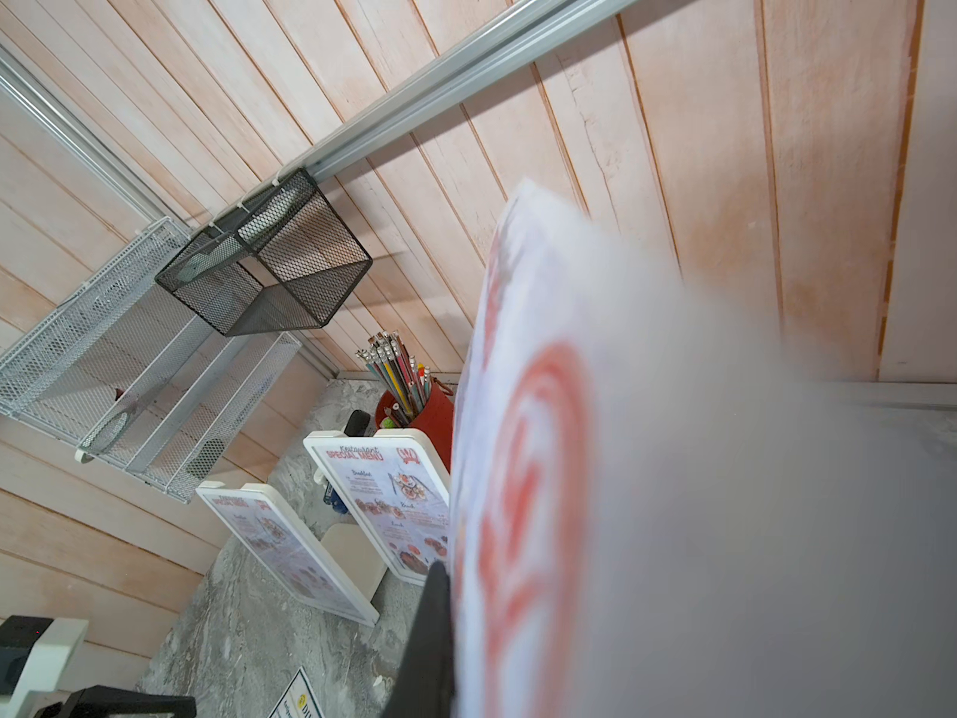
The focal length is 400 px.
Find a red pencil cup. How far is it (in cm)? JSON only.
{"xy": [435, 420], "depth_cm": 50.7}
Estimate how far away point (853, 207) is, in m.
0.29
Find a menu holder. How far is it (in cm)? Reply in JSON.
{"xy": [331, 572], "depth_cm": 44.5}
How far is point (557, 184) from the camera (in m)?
0.38
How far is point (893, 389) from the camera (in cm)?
35.2
